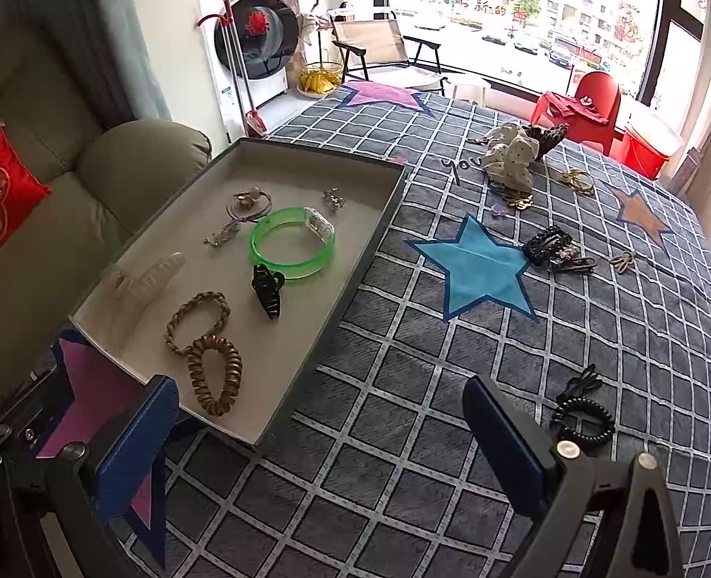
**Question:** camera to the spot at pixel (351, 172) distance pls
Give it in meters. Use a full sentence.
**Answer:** Measured from the camera, the spot at pixel (351, 172) is 0.351m away.

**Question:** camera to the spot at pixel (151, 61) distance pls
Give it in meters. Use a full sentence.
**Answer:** Measured from the camera, the spot at pixel (151, 61) is 0.704m away.

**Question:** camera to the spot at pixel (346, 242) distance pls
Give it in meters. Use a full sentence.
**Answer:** Measured from the camera, the spot at pixel (346, 242) is 0.307m away.

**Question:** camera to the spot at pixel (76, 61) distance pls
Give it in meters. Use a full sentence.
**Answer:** Measured from the camera, the spot at pixel (76, 61) is 0.568m away.

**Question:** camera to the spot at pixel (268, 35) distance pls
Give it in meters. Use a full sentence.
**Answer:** Measured from the camera, the spot at pixel (268, 35) is 1.381m away.

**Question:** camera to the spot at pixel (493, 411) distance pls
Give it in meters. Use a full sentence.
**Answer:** Measured from the camera, the spot at pixel (493, 411) is 0.088m away.

